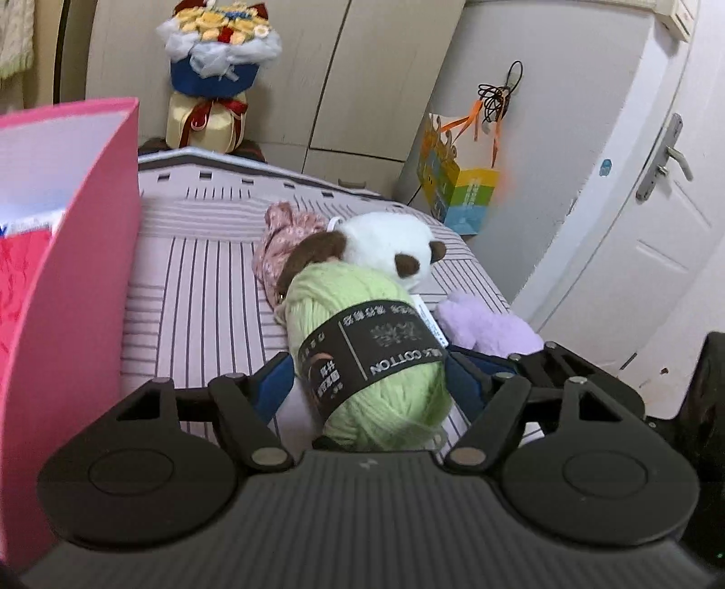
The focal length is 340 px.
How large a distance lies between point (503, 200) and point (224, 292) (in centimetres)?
65.4

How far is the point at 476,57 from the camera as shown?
31.30 inches

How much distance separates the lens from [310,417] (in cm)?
18.6

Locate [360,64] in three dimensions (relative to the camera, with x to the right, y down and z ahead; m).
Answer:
(-0.017, -0.617, 0.829)

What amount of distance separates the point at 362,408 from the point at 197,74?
665 mm

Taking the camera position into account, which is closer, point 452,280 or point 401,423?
point 401,423

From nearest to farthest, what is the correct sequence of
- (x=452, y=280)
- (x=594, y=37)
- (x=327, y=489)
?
(x=327, y=489), (x=452, y=280), (x=594, y=37)

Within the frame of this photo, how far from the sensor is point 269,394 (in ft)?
0.366

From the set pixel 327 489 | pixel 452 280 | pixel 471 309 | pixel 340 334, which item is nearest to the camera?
pixel 327 489

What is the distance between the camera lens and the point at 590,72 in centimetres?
45.4

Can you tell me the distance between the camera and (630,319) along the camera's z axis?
859 mm

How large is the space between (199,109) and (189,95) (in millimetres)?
42

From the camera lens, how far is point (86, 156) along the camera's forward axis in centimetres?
19.0

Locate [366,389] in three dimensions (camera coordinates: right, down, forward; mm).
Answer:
(0, 48, 144)

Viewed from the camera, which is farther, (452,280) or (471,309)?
(452,280)

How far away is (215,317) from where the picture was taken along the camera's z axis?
0.216m

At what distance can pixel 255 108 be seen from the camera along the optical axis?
0.822 m

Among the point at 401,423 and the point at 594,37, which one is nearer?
the point at 401,423

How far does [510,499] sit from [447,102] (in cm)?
108.1

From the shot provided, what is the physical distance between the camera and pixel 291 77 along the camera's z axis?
795 millimetres

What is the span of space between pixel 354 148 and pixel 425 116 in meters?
0.270

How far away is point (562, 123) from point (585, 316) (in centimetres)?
50.9

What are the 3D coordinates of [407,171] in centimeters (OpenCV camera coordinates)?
(14.2, -37.0, 111.0)
